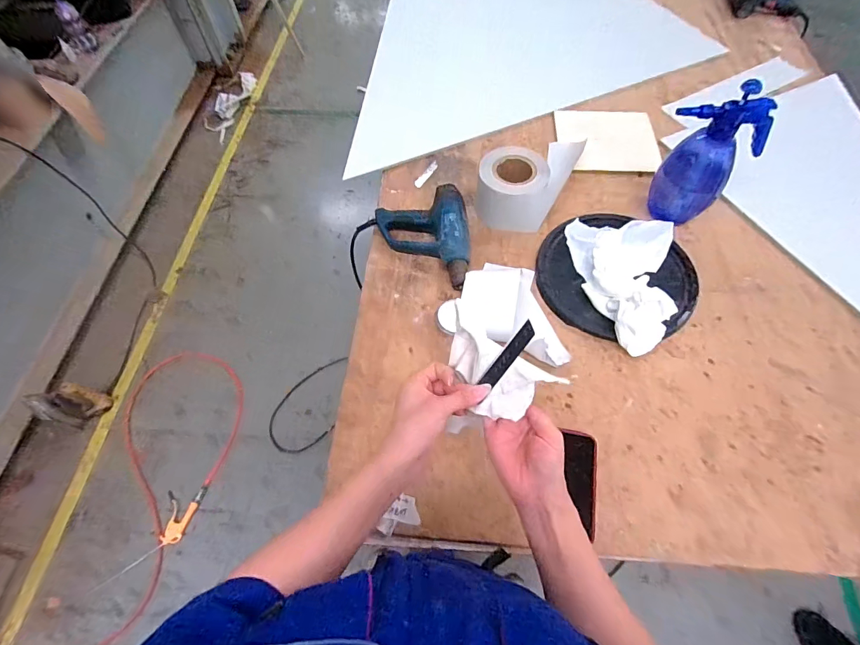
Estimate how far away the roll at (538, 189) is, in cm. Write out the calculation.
Edge pixels: (478, 165), (575, 165)
Real size ≈ 21.8 cm
Size in the image = 575 - 478 = 97 px
Focal length ≈ 420 px
Distance from the camera = focal length · real size / size in the image = 420 · 21.8 / 97 = 94.4 cm
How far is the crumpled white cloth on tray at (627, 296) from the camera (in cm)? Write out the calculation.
Edge pixels: (632, 220), (632, 357)
Real size ≈ 27.3 cm
Size in the image = 357 - 220 = 137 px
Distance from the camera = focal length · real size / size in the image = 420 · 27.3 / 137 = 83.7 cm
